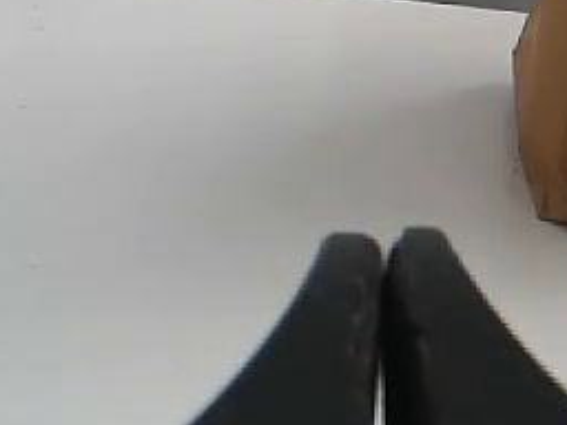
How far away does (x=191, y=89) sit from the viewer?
0.590 meters

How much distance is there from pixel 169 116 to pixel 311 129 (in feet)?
0.242

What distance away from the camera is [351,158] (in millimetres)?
539

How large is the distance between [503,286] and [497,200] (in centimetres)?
6.3

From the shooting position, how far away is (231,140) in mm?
549

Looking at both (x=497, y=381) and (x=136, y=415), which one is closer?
(x=497, y=381)

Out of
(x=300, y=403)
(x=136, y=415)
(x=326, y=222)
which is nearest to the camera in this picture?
(x=300, y=403)

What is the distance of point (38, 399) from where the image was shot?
1.333 feet

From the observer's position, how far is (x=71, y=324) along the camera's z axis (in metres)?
0.437

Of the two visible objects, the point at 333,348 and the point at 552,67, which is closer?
the point at 333,348

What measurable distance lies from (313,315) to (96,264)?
1.247 ft

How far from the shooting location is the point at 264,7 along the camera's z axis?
67.9 centimetres

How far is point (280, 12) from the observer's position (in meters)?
0.674

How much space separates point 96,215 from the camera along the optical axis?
49.5 centimetres

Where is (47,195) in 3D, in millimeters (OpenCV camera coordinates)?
(-106, -8, 507)

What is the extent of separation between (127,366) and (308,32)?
29.3cm

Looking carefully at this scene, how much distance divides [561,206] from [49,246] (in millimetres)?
223

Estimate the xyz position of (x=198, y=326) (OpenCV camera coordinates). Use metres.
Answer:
(-0.032, 0.043, 0.437)

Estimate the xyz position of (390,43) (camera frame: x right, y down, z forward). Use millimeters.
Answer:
(64, -101, 644)

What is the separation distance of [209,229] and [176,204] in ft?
0.077

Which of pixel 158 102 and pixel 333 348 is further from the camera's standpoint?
pixel 158 102

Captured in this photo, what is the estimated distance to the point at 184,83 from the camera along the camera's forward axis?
0.596 meters

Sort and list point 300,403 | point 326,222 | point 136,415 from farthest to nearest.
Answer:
point 326,222
point 136,415
point 300,403
